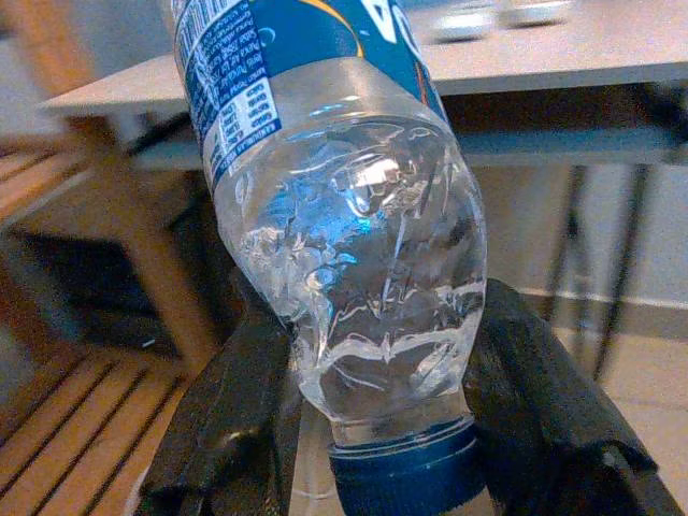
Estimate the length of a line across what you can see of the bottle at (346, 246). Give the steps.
Physical size ≈ 4.5 cm
Edges: (244, 272), (482, 212)
Size in the image = √((482 - 244)² + (272 - 212)²) = 245 px
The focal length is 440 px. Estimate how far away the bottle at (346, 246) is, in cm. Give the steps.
Distance from the camera = focal length × physical size / size in the image = 440 × 4.5 / 245 = 8.1 cm
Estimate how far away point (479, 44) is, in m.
0.39
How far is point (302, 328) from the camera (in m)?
0.08
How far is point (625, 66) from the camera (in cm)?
28.8
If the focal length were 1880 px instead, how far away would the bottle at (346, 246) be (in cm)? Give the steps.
Distance from the camera = focal length × physical size / size in the image = 1880 × 4.5 / 245 = 34.5 cm
